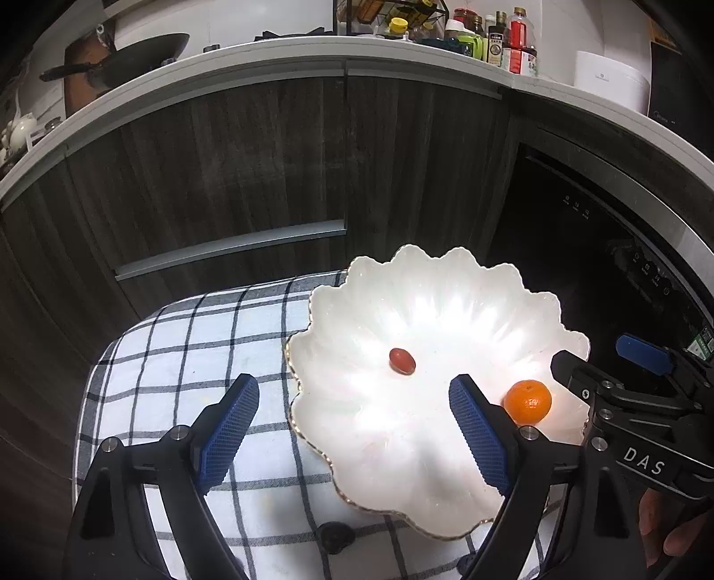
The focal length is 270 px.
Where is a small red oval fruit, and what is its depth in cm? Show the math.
Pixel: (402, 360)
Opposite edges: (389, 356), (415, 366)
Apparent size = √((415 − 389)² + (366 − 356)²) = 28 px
Real size ≈ 2.8 cm
Depth = focal length × real size / apparent size = 270 × 2.8 / 28 = 27.0 cm
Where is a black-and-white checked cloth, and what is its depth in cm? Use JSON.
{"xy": [188, 357], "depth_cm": 27.0}
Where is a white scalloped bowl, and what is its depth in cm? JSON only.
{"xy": [339, 312], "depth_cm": 27.0}
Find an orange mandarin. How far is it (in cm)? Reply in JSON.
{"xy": [528, 400], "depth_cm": 19.5}
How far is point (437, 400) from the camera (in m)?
0.241
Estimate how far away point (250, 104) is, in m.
0.357
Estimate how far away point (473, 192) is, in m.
0.602
